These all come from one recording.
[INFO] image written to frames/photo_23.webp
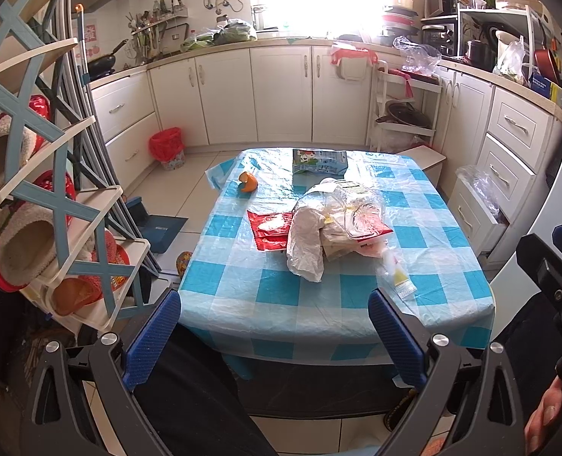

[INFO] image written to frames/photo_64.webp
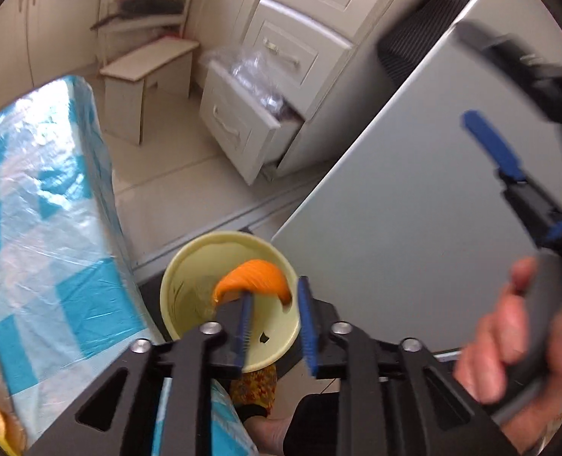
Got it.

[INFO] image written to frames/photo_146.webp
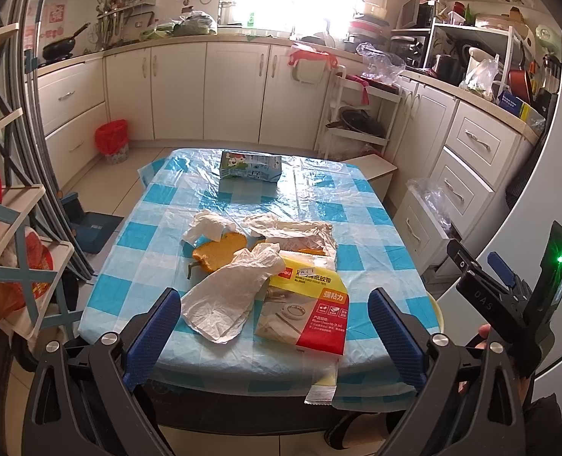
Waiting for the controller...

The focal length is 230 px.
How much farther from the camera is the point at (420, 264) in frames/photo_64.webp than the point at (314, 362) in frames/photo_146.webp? 10.6 centimeters
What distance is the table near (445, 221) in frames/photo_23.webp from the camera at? 39.2 centimeters
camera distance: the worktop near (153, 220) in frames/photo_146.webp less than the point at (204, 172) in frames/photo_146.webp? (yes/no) yes
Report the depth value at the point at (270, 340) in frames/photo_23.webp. 27.0 centimeters
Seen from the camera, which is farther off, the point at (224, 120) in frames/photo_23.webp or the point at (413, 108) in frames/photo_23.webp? the point at (224, 120) in frames/photo_23.webp
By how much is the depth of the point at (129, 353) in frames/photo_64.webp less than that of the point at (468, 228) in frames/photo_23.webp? 67.0 centimeters
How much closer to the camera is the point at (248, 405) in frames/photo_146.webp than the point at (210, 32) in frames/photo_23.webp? 57.1 centimeters
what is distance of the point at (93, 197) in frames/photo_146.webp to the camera 96.9 centimeters
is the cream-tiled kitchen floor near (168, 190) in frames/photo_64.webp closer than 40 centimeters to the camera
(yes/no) no
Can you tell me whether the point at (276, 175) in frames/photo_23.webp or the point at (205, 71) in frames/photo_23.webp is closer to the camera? the point at (276, 175) in frames/photo_23.webp
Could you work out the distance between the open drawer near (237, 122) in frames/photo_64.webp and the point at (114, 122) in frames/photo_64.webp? 45.4 centimeters
